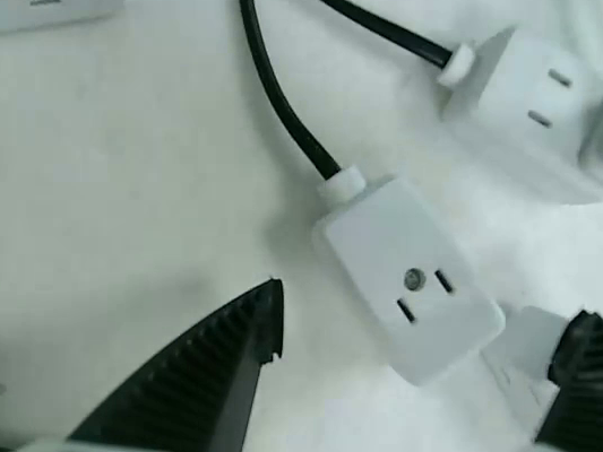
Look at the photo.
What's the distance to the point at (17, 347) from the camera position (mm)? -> 128
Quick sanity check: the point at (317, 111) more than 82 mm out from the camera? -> yes
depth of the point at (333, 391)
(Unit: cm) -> 14.0
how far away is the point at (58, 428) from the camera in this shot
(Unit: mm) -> 129
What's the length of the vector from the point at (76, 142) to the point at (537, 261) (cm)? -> 13.3
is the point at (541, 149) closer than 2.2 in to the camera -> no
